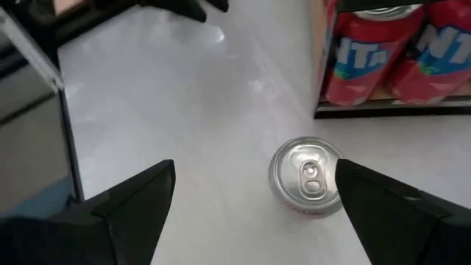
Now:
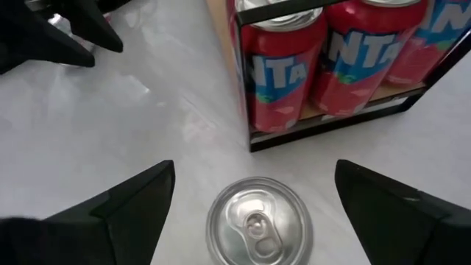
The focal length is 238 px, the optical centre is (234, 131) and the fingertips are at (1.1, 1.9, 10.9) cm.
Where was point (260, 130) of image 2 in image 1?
[329, 101]
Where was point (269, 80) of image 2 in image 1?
[350, 60]
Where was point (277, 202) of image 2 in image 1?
[330, 158]
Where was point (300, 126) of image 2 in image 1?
[368, 105]
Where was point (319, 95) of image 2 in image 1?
[395, 80]
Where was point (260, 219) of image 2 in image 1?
[314, 166]
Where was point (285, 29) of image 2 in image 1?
[379, 19]
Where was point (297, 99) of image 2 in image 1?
[372, 80]
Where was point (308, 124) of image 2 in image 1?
[377, 105]
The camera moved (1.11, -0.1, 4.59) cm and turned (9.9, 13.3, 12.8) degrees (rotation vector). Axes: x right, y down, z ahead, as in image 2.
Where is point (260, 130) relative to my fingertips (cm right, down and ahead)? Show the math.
Match in image 1: (329, 101)
Lens distortion: small
With the camera's turn undone = (329, 101) rotated by (-9.9, -13.3, -12.8) degrees = (265, 130)
Shift in x = 265 - 260 = 5 px, too small to triangulate
Depth ≈ 23.1 cm
Right of the camera = (x - centre x) × depth / focal length = (260 - 234) × 23.1 / 238 = 2.5 cm
Down from the camera = (y - centre y) × depth / focal length = (130 - 131) × 23.1 / 238 = -0.1 cm
Offset = (right, down, depth) - fingertips = (2.5, -0.1, 23.1) - (1.1, 1.9, 10.9) = (1.4, -2.0, 12.2) cm
Between the fingers? no
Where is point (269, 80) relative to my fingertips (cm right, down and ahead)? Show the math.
Match in image 1: (350, 60)
Lens distortion: small, but the parallax is too slight for a reliable depth
Depth ≈ 16.6 cm
Right of the camera = (x - centre x) × depth / focal length = (269 - 234) × 16.6 / 238 = 2.4 cm
Down from the camera = (y - centre y) × depth / focal length = (80 - 131) × 16.6 / 238 = -3.6 cm
Offset = (right, down, depth) - fingertips = (2.4, -3.6, 16.6) - (1.1, 1.9, 10.9) = (1.3, -5.5, 5.7) cm
Between the fingers? no
